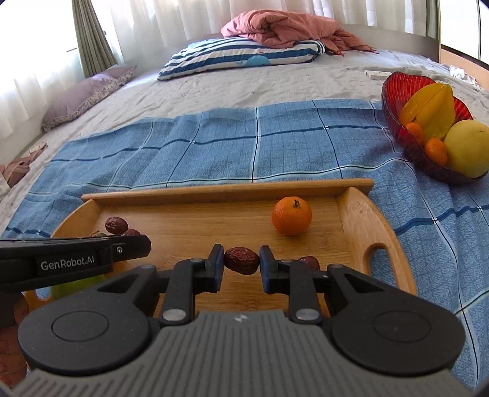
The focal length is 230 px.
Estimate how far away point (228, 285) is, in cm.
17.3
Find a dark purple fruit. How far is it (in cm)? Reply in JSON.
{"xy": [240, 259], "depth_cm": 12.2}
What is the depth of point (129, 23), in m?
1.045
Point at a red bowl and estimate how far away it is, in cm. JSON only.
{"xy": [399, 86], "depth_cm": 26.5}
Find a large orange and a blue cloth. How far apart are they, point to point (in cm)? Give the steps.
Large orange: at (291, 214), depth ≈ 18.6 cm
Blue cloth: at (330, 138), depth ≈ 30.5 cm
Gap across the image ≈ 13.0 cm
Depth gap = 30.5 - 18.6 = 11.9 cm
Total distance = sqrt(gap across the image^2 + depth gap^2) = sqrt(13.0^2 + 11.9^2) = 17.6 cm
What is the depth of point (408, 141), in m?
0.229
